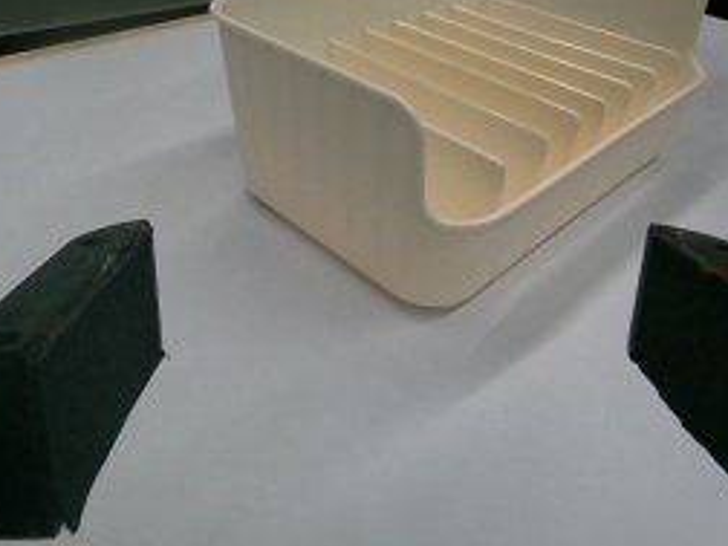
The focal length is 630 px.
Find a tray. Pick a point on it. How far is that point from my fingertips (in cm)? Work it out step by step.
Where the fingertips would meet: at (388, 264), depth ≈ 11.4 cm
Tray: at (359, 148), depth ≈ 22.2 cm
Forward = object depth − fingertip depth = 22.2 − 11.4 = 10.8 cm
Right of the fingertips ≈ -0.1 cm
Down from the fingertips ≈ -3.4 cm
Distance = √(forward² + right² + down²) = √(10.8² + (-0.1)² + (-3.4)²) = 11.3 cm
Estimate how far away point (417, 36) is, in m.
0.325
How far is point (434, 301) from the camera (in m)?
0.245
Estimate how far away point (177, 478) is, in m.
0.191
